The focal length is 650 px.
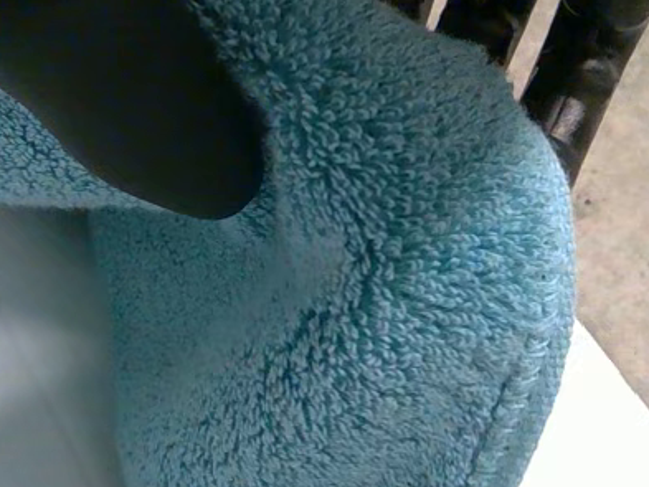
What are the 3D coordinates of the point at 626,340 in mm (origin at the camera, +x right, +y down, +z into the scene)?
(288, 93, 624)

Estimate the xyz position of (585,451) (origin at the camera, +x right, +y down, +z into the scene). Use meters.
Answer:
(0.194, 0.155, 0.487)

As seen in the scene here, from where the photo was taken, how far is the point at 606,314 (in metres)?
0.630

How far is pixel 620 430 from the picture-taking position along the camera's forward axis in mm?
546

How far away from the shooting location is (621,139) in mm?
603

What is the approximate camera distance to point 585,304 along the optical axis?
63.8 cm

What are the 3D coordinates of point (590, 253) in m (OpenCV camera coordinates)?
(0.256, 0.009, 0.631)

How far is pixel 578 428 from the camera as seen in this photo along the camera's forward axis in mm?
501

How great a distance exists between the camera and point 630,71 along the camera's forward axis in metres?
0.593

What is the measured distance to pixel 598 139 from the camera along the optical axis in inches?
24.18

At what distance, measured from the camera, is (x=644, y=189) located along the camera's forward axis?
599 millimetres

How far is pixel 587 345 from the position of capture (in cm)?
60.6
